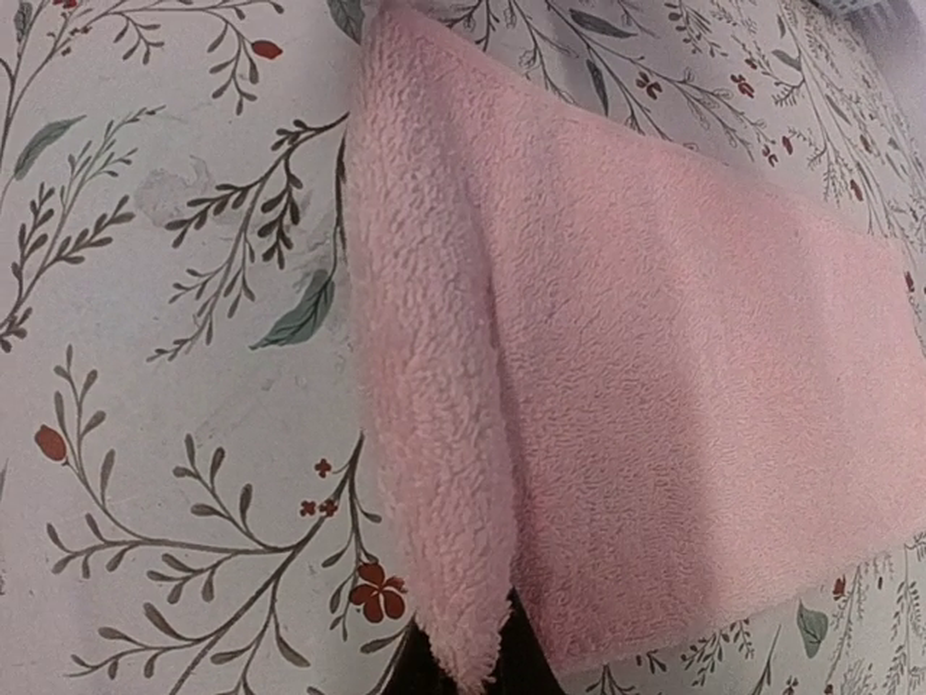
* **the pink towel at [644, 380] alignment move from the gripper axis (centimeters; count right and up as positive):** (5, 2)
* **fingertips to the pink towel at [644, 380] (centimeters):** 7
